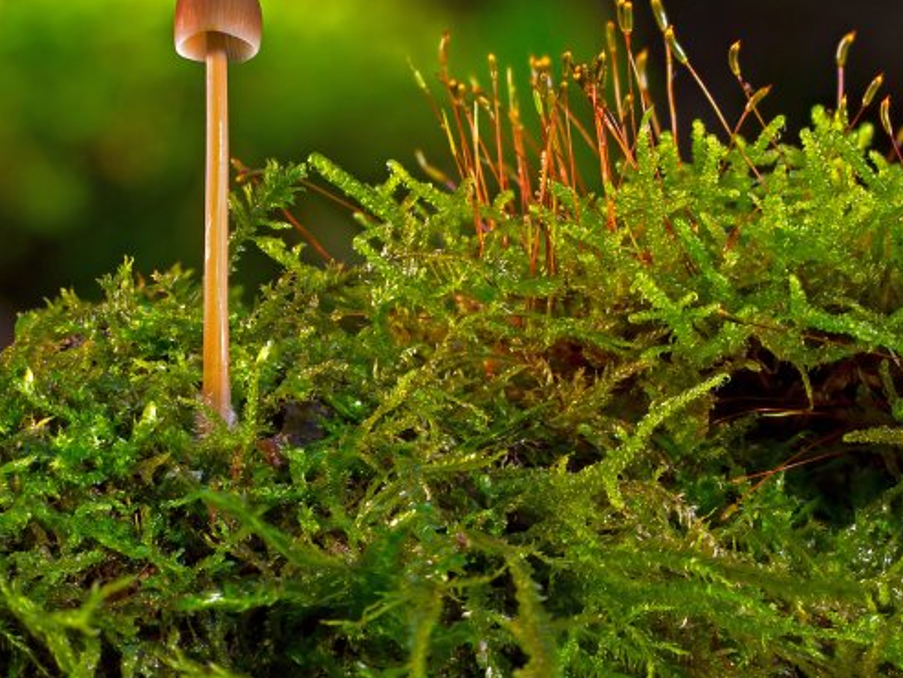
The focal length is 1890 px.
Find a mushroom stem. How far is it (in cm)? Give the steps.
Location: (217, 231)
Edge pixels: (217, 33), (224, 422)
Apparent size = √((224 − 217)² + (422 − 33)²) = 389 px
Real size ≈ 4.5 cm
Distance = focal length × real size ÷ apparent size = 1890 × 4.5 ÷ 389 = 21.9 cm
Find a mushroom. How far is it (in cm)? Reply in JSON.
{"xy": [218, 46], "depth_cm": 22.3}
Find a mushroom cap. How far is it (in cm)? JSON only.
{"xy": [217, 11], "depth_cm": 21.4}
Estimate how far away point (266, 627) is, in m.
0.196
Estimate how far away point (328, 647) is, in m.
0.194
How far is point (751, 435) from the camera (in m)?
0.245
